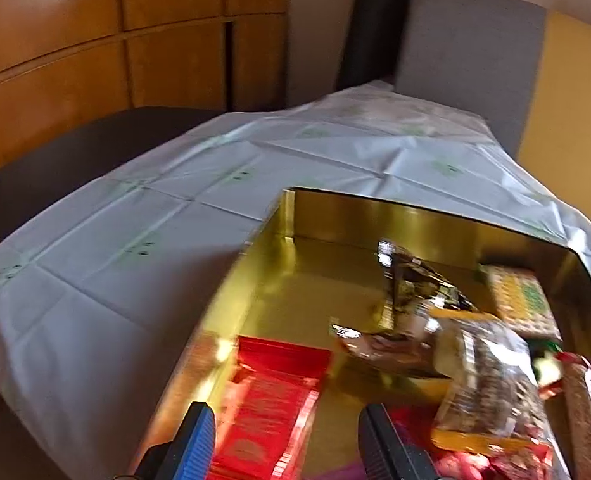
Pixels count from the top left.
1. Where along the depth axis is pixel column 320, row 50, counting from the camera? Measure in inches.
about 52.6in
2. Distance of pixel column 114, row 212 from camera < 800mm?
yep
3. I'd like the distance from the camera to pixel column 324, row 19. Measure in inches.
about 49.6in
